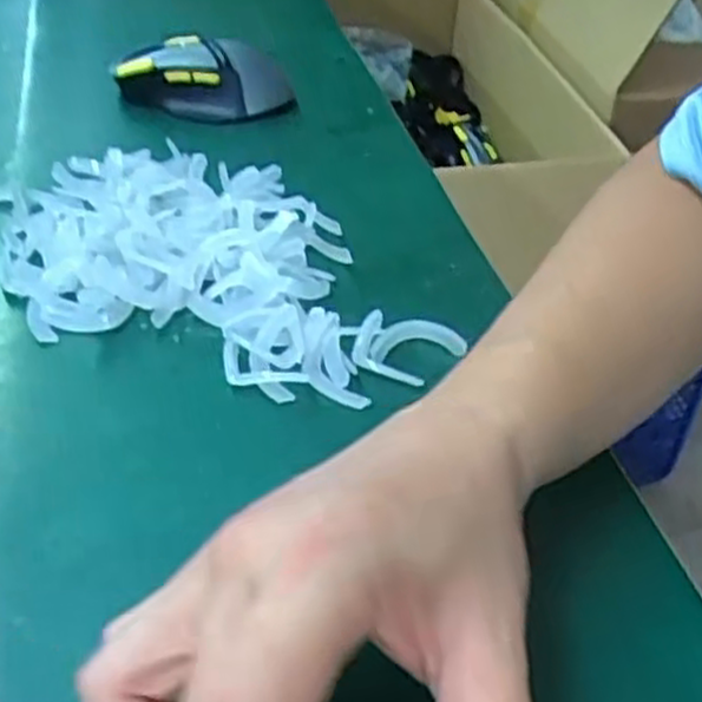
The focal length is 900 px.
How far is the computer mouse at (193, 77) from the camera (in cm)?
62.1
